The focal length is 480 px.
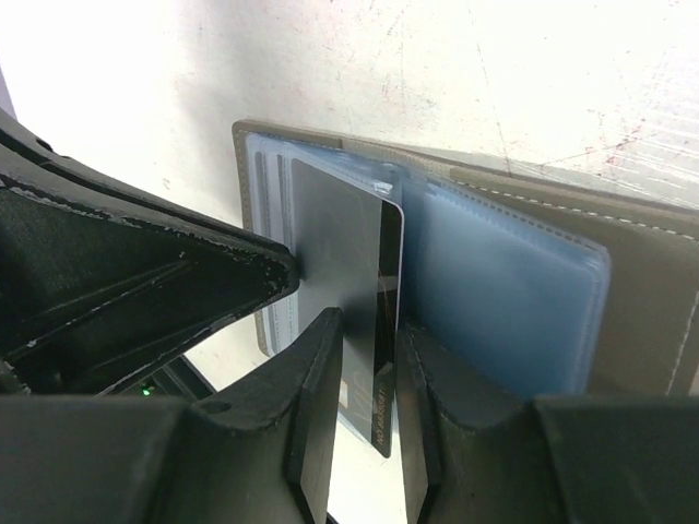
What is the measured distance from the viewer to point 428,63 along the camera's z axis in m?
0.113

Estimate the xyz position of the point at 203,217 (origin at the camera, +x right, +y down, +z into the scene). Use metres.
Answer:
(-0.045, -0.014, 0.149)

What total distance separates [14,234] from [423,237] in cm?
10.2

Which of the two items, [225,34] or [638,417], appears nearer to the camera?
[638,417]

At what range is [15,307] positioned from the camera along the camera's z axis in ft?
0.418

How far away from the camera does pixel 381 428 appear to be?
6.17 inches

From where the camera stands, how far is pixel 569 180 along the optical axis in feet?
0.322

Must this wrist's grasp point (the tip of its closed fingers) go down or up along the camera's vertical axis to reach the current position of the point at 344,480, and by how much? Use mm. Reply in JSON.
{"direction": "down", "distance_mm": 87}

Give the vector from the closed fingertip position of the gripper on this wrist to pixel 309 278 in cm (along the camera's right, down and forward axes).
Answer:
(-1.9, -1.2, 1.5)

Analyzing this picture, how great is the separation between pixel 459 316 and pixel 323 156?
62 millimetres

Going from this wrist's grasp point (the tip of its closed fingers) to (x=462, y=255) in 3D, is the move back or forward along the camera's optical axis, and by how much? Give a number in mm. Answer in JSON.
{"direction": "back", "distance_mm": 36}

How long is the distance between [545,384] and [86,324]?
0.122 metres

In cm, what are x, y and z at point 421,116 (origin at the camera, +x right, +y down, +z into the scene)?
(1.8, -3.7, 12.0)

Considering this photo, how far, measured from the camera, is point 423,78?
116mm

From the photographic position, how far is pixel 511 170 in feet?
0.351

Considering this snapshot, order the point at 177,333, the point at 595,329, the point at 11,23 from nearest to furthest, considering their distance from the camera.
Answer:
the point at 595,329 < the point at 177,333 < the point at 11,23

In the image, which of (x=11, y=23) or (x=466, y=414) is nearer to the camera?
(x=466, y=414)

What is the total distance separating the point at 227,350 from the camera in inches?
10.94

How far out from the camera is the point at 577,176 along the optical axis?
3.80 inches

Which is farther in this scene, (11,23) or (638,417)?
(11,23)

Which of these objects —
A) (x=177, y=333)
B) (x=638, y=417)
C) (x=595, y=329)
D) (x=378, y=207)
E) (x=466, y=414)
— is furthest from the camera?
(x=177, y=333)

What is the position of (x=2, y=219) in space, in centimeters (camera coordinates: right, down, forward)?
(-8.4, -1.0, 11.9)

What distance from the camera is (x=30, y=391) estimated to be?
0.412 feet

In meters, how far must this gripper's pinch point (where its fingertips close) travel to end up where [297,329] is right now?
0.042

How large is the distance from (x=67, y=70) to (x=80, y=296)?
23.4 cm

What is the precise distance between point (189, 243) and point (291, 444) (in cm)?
8.9

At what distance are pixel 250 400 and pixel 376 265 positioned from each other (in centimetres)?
6.3
